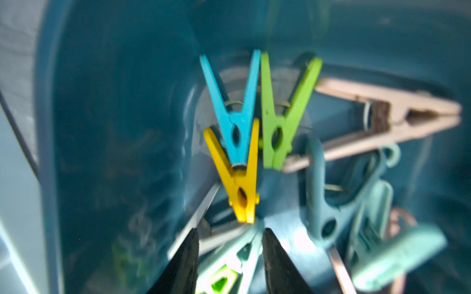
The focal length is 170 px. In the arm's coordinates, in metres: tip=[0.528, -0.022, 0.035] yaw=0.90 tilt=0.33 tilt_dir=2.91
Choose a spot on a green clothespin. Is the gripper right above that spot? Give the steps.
Green clothespin: at (285, 124)
Spot straight below the gripper: (232, 233)
Gap right in the picture ≈ 0.027 m
Gap up in the picture ≈ 0.061 m
Picture right, in the arm's axes = (cos(yaw), sin(yaw)) = (cos(0.90), sin(0.90)) = (0.622, 0.783)
Picture up, in the arm's axes = (-sin(yaw), cos(yaw)) = (-0.783, 0.622)
Move = gap right × picture right + gap up × picture up = 0.027 × (0.622, 0.783) + 0.061 × (-0.783, 0.622) = (-0.031, 0.059) m
Target = tip + move = (0.528, -0.022) + (-0.031, 0.059) = (0.497, 0.037) m
Length of the move = √((-0.031)² + 0.059²) = 0.067 m
Lined up (within 0.02 m)? 0.067 ≥ 0.02, so no
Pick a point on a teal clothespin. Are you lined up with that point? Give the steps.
Teal clothespin: at (378, 259)
Spot straight below the gripper: (232, 233)
Gap right in the picture ≈ 0.068 m
Gap up in the picture ≈ 0.006 m (as if seen from straight overhead; perspective puts the point's pixel below the landing spot)
Picture right, in the arm's axes = (cos(yaw), sin(yaw)) = (cos(0.90), sin(0.90)) = (0.622, 0.783)
Picture up, in the arm's axes = (-sin(yaw), cos(yaw)) = (-0.783, 0.622)
Move = gap right × picture right + gap up × picture up = 0.068 × (0.622, 0.783) + 0.006 × (-0.783, 0.622) = (0.038, 0.057) m
Target = tip + move = (0.528, -0.022) + (0.038, 0.057) = (0.566, 0.035) m
Length of the move = √(0.038² + 0.057²) = 0.069 m
Lined up (within 0.02 m)? 0.069 ≥ 0.02, so no
